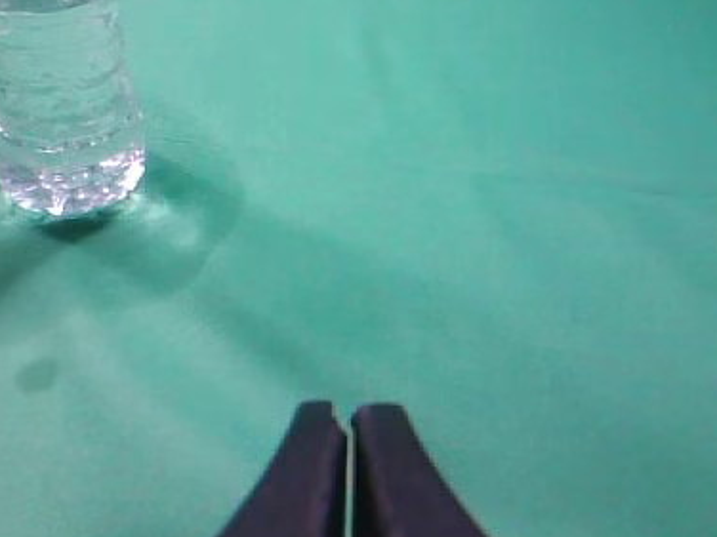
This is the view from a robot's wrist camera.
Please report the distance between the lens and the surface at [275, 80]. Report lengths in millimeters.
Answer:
about 430 mm
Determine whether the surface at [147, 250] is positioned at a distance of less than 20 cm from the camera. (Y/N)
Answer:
N
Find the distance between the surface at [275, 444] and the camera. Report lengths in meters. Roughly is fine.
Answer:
about 0.28 m
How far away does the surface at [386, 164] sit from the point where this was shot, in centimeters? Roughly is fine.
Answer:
about 38 cm
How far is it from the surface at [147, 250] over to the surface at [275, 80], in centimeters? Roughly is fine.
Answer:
about 13 cm
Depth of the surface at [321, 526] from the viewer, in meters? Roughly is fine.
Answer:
about 0.09 m
